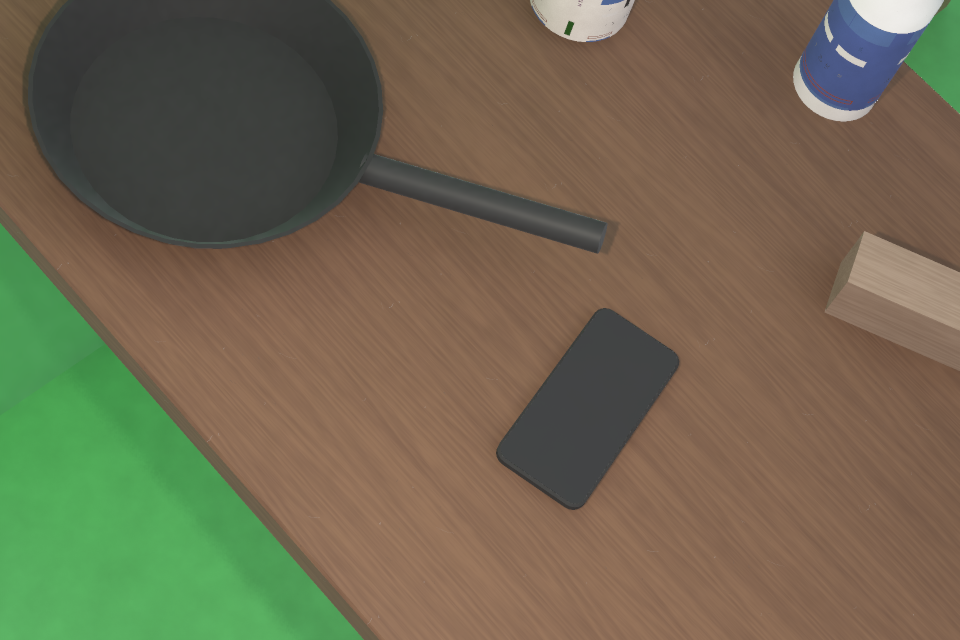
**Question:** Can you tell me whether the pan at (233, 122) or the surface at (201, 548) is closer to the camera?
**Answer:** The pan at (233, 122)

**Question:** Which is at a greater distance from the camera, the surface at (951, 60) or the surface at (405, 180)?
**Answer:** The surface at (951, 60)

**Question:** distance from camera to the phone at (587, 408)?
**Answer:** Roughly 4.0 ft

